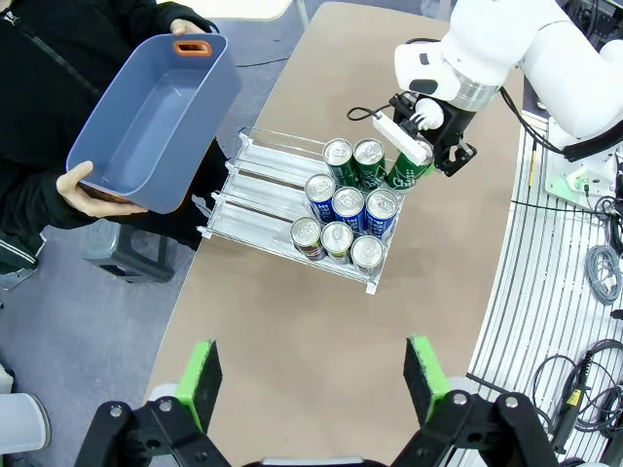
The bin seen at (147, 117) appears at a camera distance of 22 inches.
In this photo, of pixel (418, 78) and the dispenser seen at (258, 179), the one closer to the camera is pixel (418, 78).
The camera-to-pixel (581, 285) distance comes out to 27 inches.
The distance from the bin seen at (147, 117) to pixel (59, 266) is 74 inches.
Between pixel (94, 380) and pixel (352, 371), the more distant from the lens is pixel (94, 380).
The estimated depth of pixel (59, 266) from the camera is 72 inches.
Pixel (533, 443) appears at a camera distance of 3 inches.
